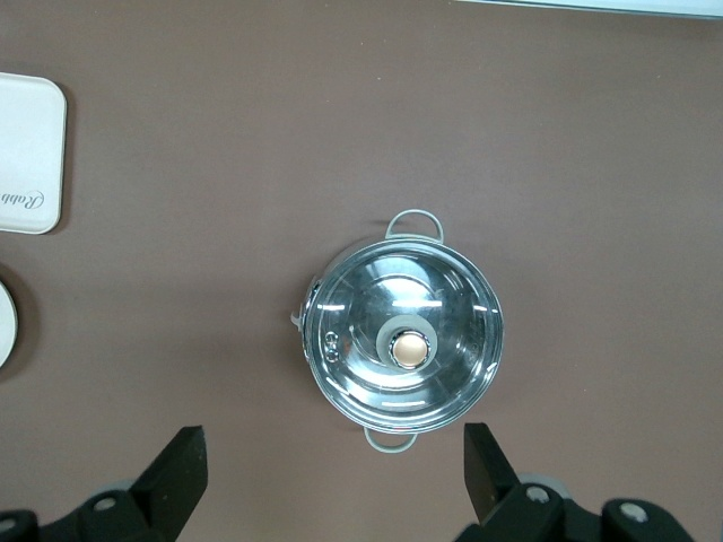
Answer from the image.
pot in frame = yes
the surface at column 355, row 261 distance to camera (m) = 0.538
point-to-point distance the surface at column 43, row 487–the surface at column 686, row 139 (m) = 1.104
